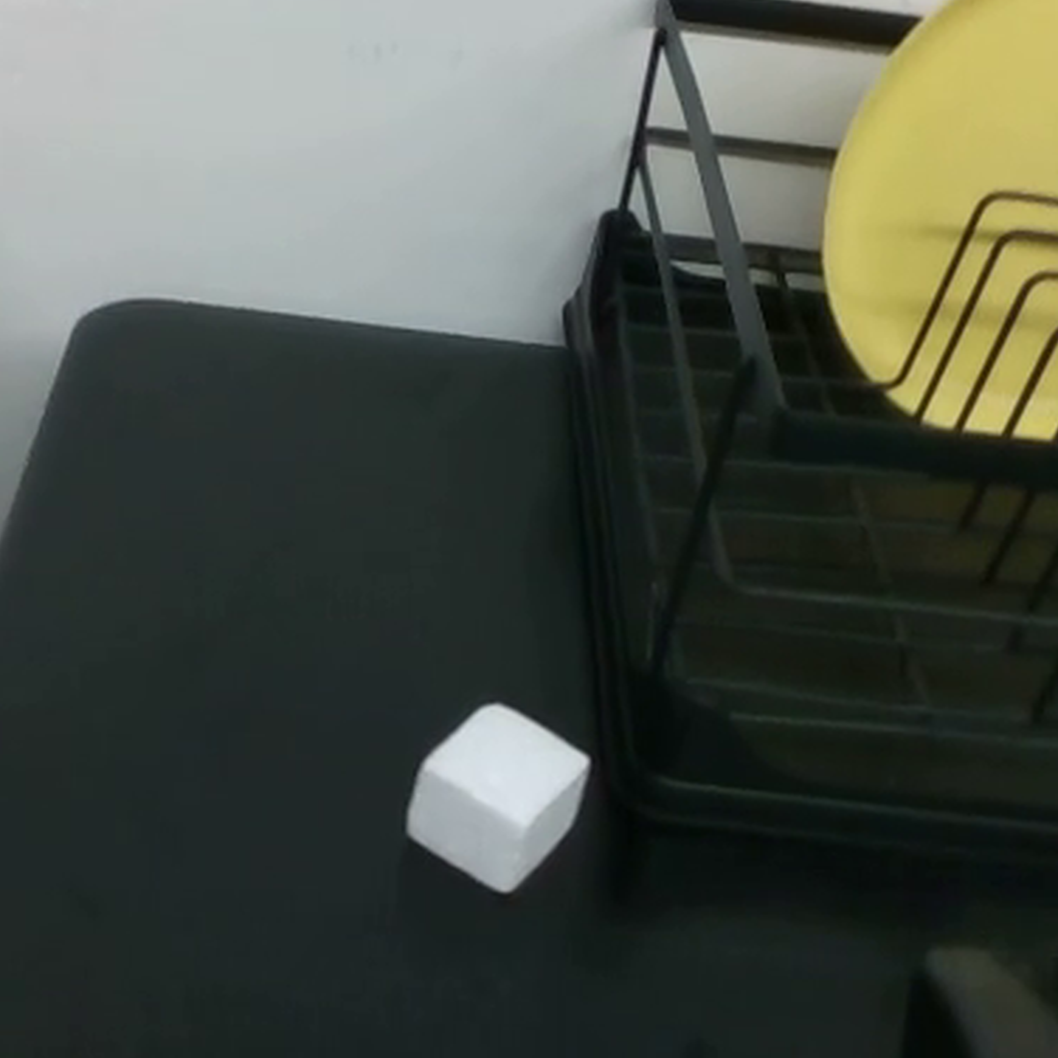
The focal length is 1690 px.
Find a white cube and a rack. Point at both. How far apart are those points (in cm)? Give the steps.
White cube: at (493, 800), depth ≈ 44.1 cm
Rack: at (845, 631), depth ≈ 55.2 cm
Difference across the image ≈ 12.9 cm
Depth difference = 55.2 − 44.1 = 11.1 cm
Distance = √(difference across the image² + depth difference²) = √(12.9² + 11.1²) = 17.0 cm
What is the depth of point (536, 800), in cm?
44.3
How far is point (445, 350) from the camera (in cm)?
67.7
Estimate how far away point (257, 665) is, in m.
0.52
